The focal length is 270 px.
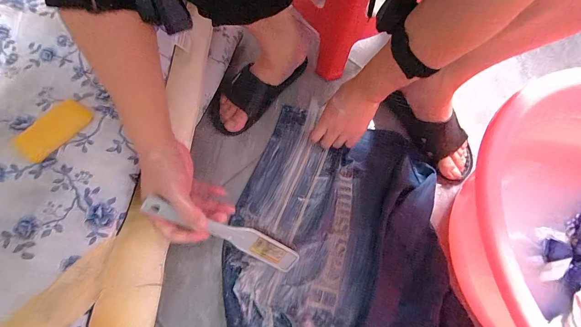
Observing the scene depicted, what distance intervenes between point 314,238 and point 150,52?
34.9 centimetres

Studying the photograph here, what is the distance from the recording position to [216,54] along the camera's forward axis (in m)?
0.539

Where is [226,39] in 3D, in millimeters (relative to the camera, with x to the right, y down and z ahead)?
(-132, -255, 563)

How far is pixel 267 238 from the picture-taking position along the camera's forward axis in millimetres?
395

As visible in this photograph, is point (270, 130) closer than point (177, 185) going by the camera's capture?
No

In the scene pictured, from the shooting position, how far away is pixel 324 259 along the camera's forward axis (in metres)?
0.445

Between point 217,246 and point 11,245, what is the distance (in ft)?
0.781

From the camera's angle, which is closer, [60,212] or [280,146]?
[60,212]

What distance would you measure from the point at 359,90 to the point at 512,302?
0.315 m

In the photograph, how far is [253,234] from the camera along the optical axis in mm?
390

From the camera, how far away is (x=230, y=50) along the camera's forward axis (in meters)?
0.570

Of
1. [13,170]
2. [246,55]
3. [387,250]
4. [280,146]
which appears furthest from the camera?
[246,55]

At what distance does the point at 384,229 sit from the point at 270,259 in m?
0.200

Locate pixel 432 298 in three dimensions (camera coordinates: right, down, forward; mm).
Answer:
(218, 207, 419)

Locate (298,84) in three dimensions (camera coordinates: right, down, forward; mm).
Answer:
(18, -170, 587)

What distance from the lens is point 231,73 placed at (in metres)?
0.567

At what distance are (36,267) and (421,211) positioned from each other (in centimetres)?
52.3

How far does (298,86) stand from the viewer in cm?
58.5

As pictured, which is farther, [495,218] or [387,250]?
[387,250]

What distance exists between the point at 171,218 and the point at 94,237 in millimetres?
84

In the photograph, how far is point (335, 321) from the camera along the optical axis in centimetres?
41.1

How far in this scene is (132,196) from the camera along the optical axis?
353mm

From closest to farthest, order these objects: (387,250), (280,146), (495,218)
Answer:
(495,218), (387,250), (280,146)
